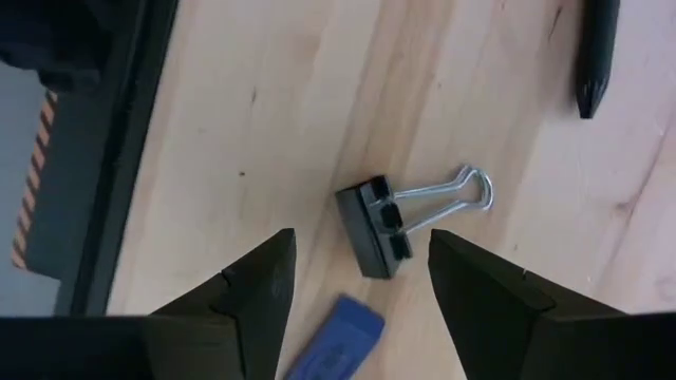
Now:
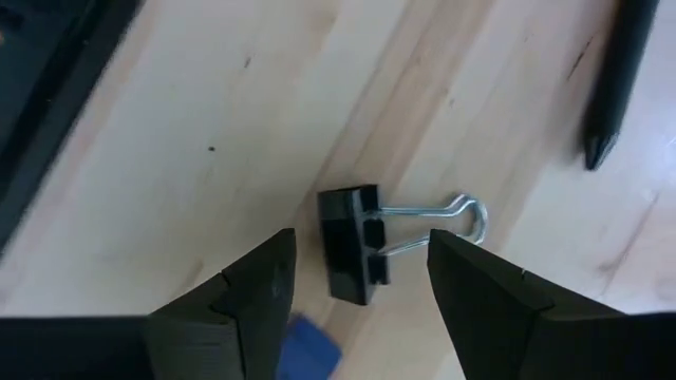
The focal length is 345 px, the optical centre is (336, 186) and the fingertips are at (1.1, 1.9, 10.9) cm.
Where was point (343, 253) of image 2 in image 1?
[364, 240]
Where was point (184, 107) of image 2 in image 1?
[212, 145]
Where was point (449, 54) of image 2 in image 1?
[429, 42]
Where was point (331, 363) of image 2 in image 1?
[376, 331]
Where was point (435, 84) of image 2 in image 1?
[421, 72]
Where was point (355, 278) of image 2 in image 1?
[381, 257]
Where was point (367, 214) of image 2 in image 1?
[381, 202]
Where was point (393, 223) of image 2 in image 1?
[406, 204]
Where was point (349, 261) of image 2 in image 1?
[370, 245]
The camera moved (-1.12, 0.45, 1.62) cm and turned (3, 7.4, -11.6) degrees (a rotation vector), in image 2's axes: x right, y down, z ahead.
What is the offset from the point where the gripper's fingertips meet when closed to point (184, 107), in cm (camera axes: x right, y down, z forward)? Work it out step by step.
In image 1: (212, 145)
Lens distortion: small
With the camera's turn undone = (212, 145) rotated by (-3, -7.4, 11.6) degrees = (170, 132)
Disparity in y = 132 − 107 = 25 px
Pixels from centre = 132 − 186 = -54 px
Depth = (focal length × move down − pixels from centre × move ahead) / disparity = (345 × 0.45 − (-54) × 1.62) / 25 = (155.25 − (-87.48)) / 25 = 242.73 / 25 = 9.7 cm
Right of the camera = (x − centre x) × depth / focal length = (184 − 336) × 9.7 / 345 = -4.3 cm
Down from the camera = (y − centre y) × depth / focal length = (107 − 186) × 9.7 / 345 = -2.2 cm
Offset = (right, down, depth) − fingertips = (-4.3, -2.2, 9.7) − (1.1, 1.9, 10.9) = (-5.4, -4.1, -1.2) cm
If I closed now, would that point be between the fingertips? no
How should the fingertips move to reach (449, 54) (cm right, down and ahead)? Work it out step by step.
In image 1: (429, 42)
Lens distortion: small
With the camera's turn undone = (429, 42) rotated by (-3, -7.4, 11.6) degrees = (405, 83)
Disparity in x = 405 − 449 = -44 px
Pixels from centre = 405 − 336 = 69 px
Depth = (focal length × move right − pixels from centre × move ahead) / disparity = (345 × (-1.12) − 69 × 1.62) / (-44) = (-386.4 − 111.78) / (-44) = -498.18 / (-44) = 11.3 cm
Right of the camera = (x − centre x) × depth / focal length = (449 − 336) × 11.3 / 345 = 3.7 cm
Down from the camera = (y − centre y) × depth / focal length = (54 − 186) × 11.3 / 345 = -4.3 cm
Offset = (right, down, depth) − fingertips = (3.7, -4.3, 11.3) − (1.1, 1.9, 10.9) = (2.6, -6.2, 0.4) cm
If I closed now, would that point be between the fingertips? no
